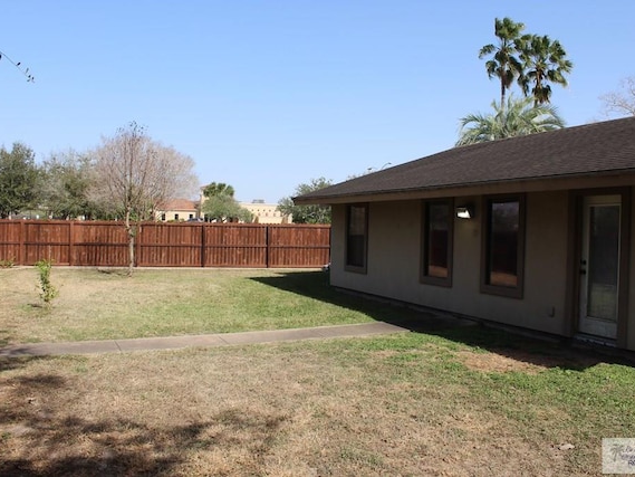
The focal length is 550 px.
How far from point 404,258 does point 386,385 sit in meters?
6.35

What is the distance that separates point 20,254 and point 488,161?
1893 centimetres

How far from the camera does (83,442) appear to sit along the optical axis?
433cm

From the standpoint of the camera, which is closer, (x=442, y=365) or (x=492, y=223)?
(x=442, y=365)

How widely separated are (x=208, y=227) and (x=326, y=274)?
5825mm

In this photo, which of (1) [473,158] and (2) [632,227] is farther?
(1) [473,158]

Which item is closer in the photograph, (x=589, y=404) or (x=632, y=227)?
(x=589, y=404)

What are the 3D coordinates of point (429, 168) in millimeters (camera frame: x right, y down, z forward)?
(2581, -1625, 12608)

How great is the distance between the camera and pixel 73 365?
6704mm

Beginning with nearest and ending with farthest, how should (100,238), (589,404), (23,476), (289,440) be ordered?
(23,476), (289,440), (589,404), (100,238)

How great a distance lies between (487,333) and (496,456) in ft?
16.7

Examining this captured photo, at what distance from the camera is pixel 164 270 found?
2148 centimetres

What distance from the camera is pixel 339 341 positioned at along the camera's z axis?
8354 millimetres

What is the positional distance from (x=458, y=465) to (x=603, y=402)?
7.38 ft

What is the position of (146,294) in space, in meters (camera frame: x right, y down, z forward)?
(-4.31, 1.41, 13.90)

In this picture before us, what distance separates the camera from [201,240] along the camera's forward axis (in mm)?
23162

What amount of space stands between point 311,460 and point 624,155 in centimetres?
565

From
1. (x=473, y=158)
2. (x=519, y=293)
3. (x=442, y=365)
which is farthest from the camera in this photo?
(x=473, y=158)

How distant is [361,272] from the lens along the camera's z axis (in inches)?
546

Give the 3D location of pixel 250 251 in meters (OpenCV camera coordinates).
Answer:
(-2.88, 0.58, 23.61)

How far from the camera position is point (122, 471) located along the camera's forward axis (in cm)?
385

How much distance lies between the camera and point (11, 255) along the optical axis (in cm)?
2175

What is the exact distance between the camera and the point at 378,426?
4.75 m
